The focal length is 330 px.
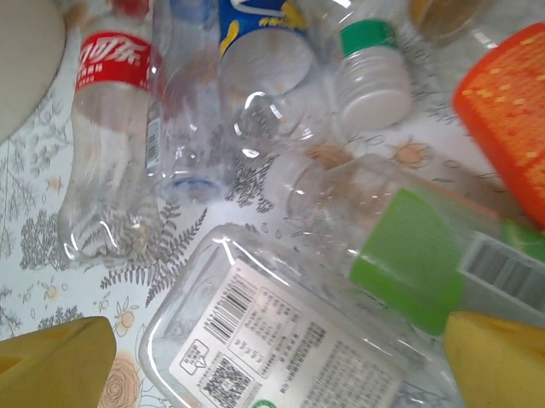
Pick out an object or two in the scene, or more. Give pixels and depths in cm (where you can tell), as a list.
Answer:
- green-labelled bottle (400, 255): 12.7 cm
- clear barcode-labelled bottle (281, 348)

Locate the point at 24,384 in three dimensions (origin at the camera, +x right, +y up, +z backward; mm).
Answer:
(-47, -34, -62)

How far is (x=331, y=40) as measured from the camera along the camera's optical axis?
0.187 metres

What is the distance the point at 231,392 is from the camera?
139 mm

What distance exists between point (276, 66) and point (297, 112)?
1.20 inches

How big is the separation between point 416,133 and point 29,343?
7.96 inches

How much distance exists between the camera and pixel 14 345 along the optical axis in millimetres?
73

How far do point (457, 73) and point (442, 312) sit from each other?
0.154 m

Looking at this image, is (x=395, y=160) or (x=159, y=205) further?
(x=159, y=205)

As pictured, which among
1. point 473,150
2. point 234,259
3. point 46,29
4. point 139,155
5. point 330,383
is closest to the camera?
point 330,383

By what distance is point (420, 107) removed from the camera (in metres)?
0.203

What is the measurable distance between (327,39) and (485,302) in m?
0.155

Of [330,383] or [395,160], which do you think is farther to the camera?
[395,160]

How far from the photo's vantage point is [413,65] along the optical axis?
212 millimetres

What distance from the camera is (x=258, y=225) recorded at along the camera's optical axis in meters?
0.216

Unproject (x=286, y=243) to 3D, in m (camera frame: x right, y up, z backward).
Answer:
(0.007, -0.025, -0.206)

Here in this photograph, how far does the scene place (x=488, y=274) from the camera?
0.115 m

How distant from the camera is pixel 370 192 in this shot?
5.58 inches
